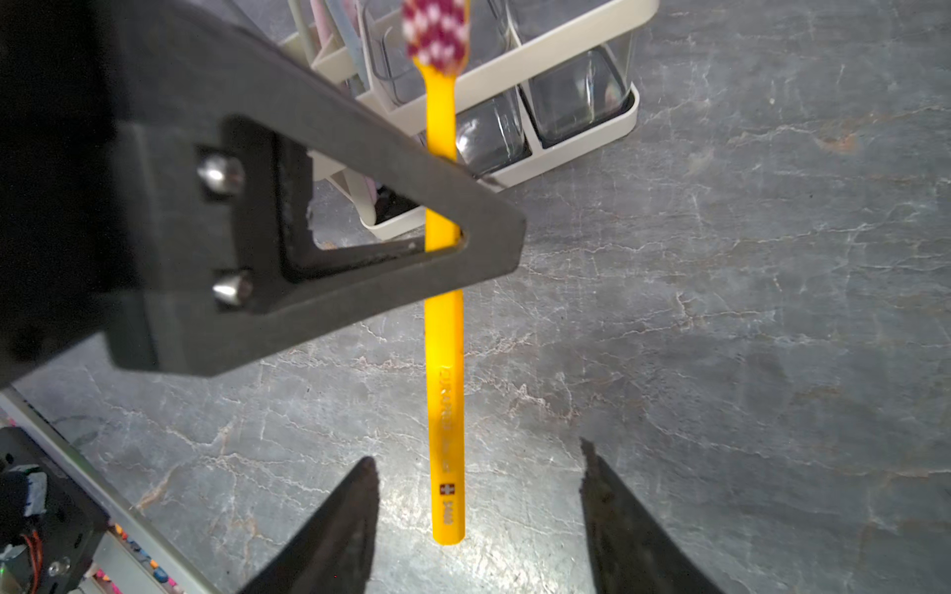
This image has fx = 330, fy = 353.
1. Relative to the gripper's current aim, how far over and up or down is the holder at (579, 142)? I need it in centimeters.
7.2 cm right and 6.8 cm up.
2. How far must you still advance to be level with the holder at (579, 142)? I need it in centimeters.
20.1 cm.
